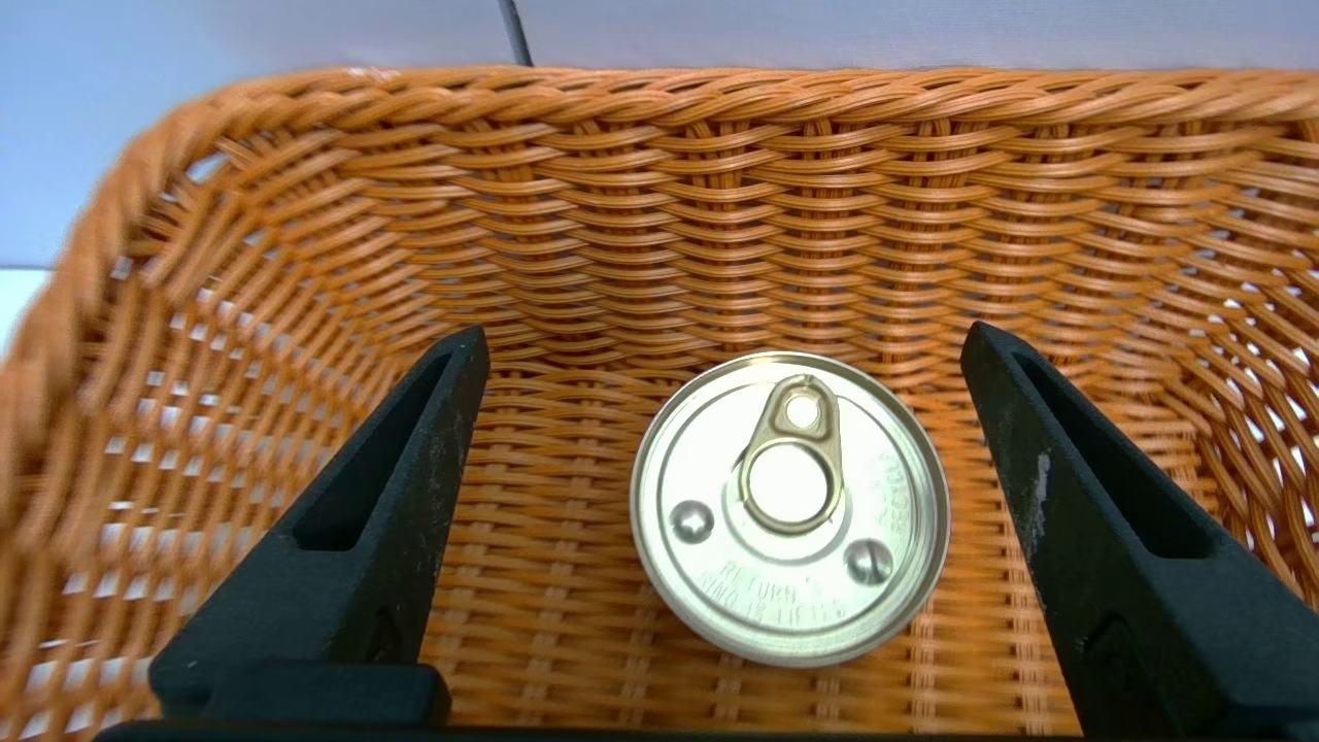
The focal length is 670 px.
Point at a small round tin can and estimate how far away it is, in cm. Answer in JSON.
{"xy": [789, 485], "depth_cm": 14.7}
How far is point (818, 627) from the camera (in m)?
0.13
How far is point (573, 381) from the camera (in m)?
0.21
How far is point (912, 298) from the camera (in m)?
0.17
